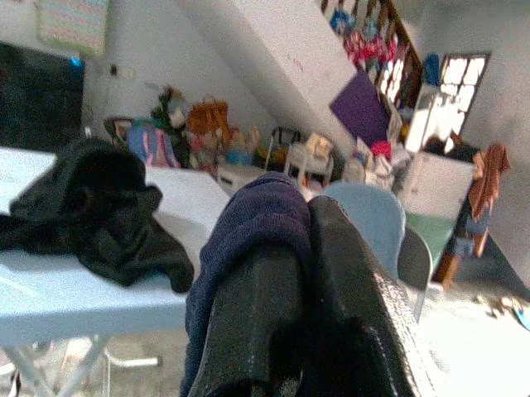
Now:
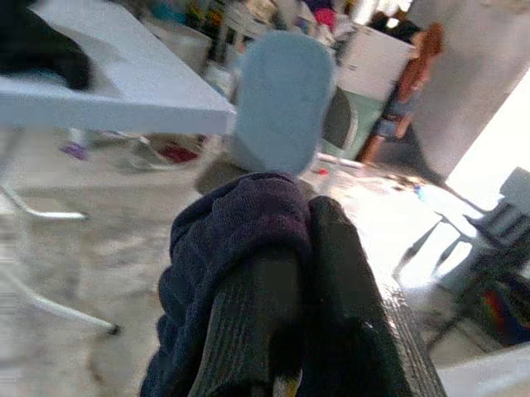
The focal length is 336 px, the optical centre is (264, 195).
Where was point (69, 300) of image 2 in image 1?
out of view
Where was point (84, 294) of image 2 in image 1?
out of view
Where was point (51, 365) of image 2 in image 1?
out of view
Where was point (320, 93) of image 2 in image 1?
[391, 236]
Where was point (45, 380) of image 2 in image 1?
out of view
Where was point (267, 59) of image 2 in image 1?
hidden
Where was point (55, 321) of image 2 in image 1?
out of view
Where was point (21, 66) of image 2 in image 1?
[139, 274]
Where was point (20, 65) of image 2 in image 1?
[139, 274]
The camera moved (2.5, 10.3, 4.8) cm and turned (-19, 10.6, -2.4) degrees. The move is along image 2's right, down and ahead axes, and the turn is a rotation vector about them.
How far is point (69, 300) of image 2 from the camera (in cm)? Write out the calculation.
In image 1: out of view, so can't triangulate
Estimated depth ~ 97.1 cm
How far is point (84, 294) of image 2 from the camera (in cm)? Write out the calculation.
In image 1: out of view, so can't triangulate
Estimated depth ~ 100.4 cm
